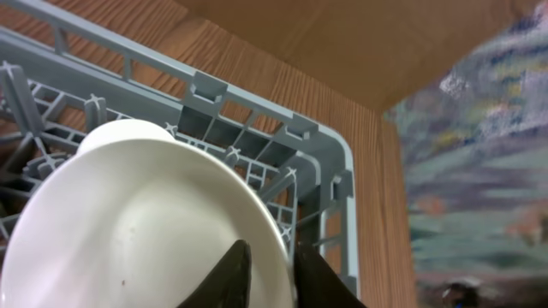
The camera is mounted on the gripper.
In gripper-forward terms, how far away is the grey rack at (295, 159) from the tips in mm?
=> 201 mm.
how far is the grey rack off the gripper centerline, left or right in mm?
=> Roughly 25 mm right for the grey rack.
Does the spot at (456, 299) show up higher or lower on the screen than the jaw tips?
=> The spot at (456, 299) is lower in the picture.
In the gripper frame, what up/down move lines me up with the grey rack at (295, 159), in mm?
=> Move the gripper 62 mm down.
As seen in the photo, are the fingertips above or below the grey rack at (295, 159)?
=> In the photo, the fingertips are below the grey rack at (295, 159).
